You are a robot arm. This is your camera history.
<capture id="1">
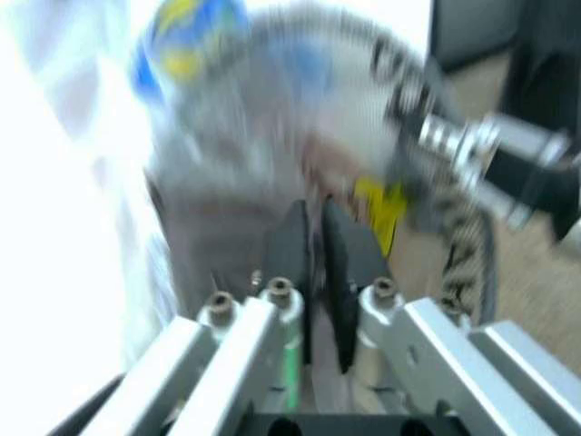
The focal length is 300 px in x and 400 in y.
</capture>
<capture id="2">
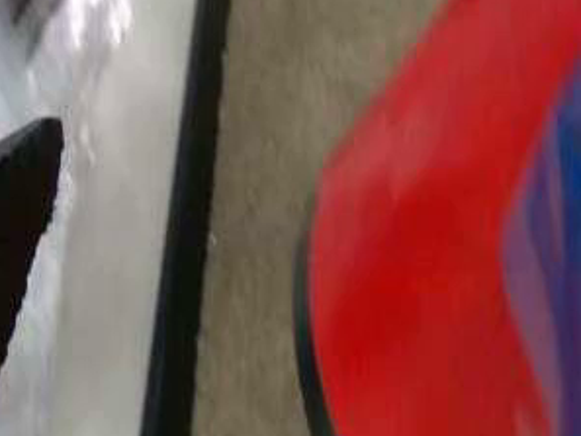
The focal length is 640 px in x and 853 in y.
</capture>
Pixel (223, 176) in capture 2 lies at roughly 56 centimeters from the camera.
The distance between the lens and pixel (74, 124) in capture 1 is 27 centimeters.
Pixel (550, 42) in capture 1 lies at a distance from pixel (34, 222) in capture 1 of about 88 centimeters.
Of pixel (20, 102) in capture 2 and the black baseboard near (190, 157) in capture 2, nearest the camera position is pixel (20, 102) in capture 2.
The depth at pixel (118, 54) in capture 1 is 29 centimeters.
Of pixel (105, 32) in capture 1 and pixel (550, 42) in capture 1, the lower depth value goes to pixel (105, 32) in capture 1.
